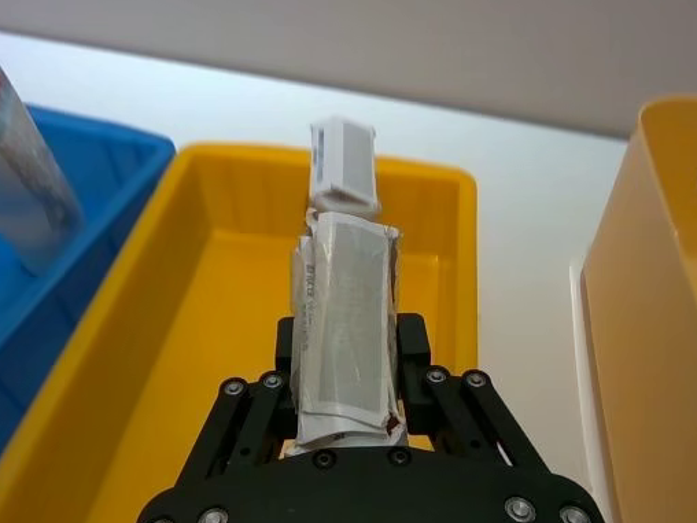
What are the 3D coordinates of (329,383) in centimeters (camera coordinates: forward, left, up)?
(13.5, 0.5, -3.0)

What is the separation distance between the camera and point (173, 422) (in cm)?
27.8

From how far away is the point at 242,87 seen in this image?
0.49 m

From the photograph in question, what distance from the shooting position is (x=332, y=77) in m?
0.50

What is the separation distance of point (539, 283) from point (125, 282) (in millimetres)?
251

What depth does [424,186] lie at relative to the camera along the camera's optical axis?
316 millimetres

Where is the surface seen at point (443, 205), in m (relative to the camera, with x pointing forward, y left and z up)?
(0.322, -0.056, 0.033)

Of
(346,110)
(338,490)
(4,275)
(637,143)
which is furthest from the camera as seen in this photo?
(346,110)

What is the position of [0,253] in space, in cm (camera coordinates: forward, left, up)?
(34.8, 23.1, 0.5)

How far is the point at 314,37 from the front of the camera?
18.77 inches

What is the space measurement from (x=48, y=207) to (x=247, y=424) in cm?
22.9

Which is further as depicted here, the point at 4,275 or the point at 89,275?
the point at 4,275

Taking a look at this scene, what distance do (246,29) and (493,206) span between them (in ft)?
0.91

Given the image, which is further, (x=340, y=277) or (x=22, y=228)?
(x=22, y=228)

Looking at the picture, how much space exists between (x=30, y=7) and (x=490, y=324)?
0.53 m

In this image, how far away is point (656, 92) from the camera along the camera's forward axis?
17.09 inches

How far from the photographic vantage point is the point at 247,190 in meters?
0.34

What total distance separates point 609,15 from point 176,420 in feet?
1.34

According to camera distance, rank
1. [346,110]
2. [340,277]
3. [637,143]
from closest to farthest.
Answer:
1. [340,277]
2. [637,143]
3. [346,110]

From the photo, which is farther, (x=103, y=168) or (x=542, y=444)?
(x=103, y=168)

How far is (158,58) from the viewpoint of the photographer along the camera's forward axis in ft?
1.73

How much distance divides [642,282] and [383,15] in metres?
0.31

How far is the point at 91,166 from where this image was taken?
0.35 meters
